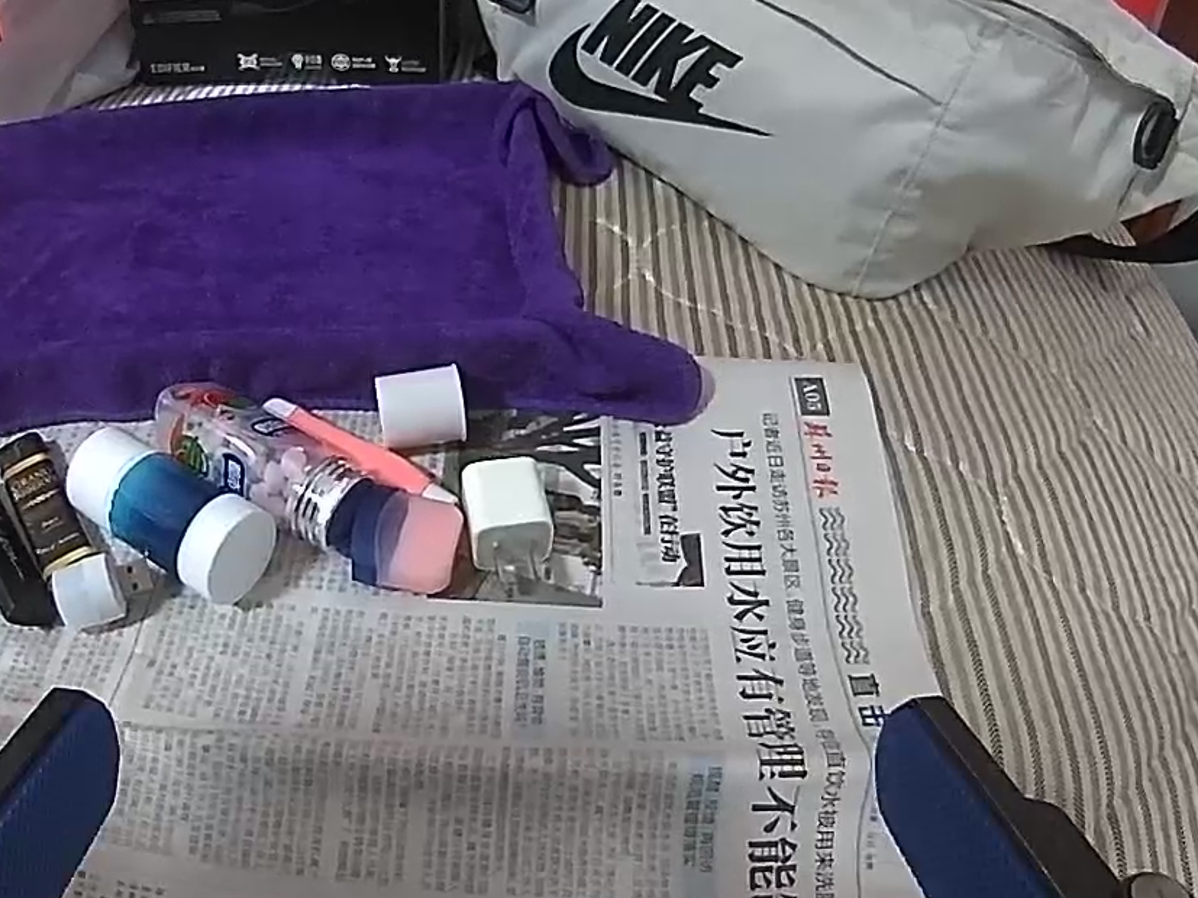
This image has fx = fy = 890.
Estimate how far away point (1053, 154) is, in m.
0.318
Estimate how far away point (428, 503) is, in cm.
30.3
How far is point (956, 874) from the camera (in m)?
0.083
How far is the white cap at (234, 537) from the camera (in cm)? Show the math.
Actual size ~ 3.4 cm
Edge pixels: (197, 593), (255, 506)
Apparent size = sqrt((255 - 197)**2 + (593 - 506)**2) = 105 px
Depth = focal length * actual size / apparent size = 890 * 3.4 / 105 = 28.8 cm
